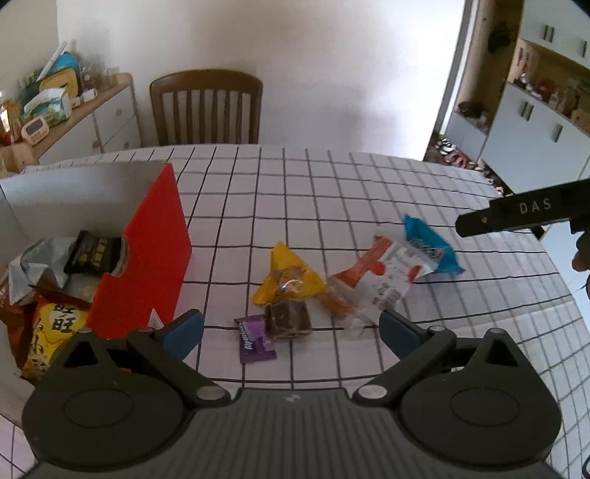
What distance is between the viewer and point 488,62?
5.626 feet

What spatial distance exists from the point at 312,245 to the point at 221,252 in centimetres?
9.3

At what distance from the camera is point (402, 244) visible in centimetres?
25.8

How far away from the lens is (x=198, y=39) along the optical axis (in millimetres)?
710

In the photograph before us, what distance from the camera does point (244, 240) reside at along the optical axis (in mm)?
286

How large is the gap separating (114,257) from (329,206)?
9.80 inches

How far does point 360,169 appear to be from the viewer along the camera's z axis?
0.41m

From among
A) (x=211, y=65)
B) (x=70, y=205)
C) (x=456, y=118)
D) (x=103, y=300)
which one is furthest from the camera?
(x=456, y=118)

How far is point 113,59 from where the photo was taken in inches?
26.84

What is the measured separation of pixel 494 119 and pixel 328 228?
2.37m

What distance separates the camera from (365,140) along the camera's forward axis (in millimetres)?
1064

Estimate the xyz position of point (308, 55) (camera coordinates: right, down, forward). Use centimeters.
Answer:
(5.7, -66.5, 79.7)

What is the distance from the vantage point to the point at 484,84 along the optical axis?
1.88m

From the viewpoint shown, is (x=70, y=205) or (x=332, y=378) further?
(x=70, y=205)

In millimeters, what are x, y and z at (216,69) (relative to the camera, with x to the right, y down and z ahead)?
(-255, -598, 772)

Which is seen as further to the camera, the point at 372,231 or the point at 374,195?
the point at 374,195

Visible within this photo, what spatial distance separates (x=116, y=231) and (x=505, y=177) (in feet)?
8.02

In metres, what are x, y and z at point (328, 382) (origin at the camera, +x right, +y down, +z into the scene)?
(0.027, 0.104, 0.191)

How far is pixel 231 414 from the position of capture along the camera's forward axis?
0.05 metres

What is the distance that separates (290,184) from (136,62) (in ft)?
2.92

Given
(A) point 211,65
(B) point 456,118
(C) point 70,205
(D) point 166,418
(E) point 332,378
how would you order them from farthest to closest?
(B) point 456,118, (A) point 211,65, (C) point 70,205, (E) point 332,378, (D) point 166,418

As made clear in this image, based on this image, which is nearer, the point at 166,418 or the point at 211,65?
the point at 166,418

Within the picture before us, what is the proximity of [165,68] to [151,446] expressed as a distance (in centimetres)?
108.0
